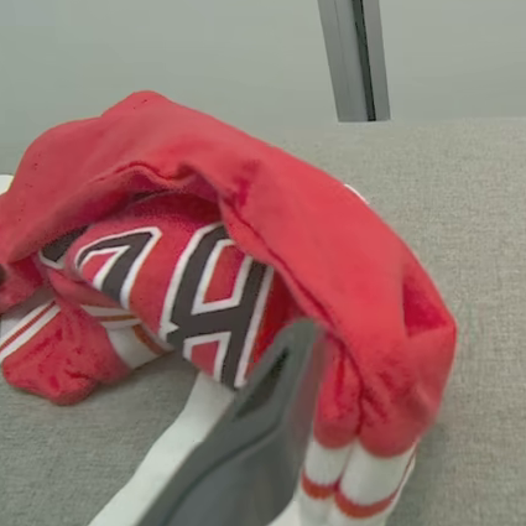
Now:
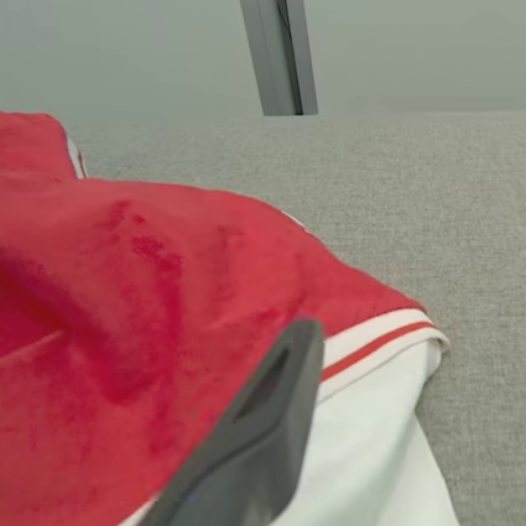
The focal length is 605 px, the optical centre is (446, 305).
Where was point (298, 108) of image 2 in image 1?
[372, 114]
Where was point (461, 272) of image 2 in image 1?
out of view
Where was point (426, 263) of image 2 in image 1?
out of view
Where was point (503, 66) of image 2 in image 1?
out of view
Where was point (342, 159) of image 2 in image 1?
[438, 162]
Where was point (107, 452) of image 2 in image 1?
hidden
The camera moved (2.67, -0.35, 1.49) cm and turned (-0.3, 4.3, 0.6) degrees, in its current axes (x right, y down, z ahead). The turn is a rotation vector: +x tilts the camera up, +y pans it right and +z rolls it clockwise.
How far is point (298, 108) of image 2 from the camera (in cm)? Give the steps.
In image 1: (372, 114)
Lens distortion: small
Corrected for the turn = (372, 114) rotated by (0.3, -4.3, -0.6) degrees = (323, 109)
Parallax in x = 323 - 298 = 25 px
Pixels from centre = 323 - 446 = -123 px
Depth = (focal length · move right - pixels from centre · move ahead) / parallax = (605 · 2.67 - (-123) · 1.49) / 25 = (1615.35 - (-183.27)) / 25 = 1798.62 / 25 = 71.9 cm
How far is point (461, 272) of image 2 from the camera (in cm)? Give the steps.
In image 1: out of view, so can't triangulate
Depth by eye ≈ 25.2 cm
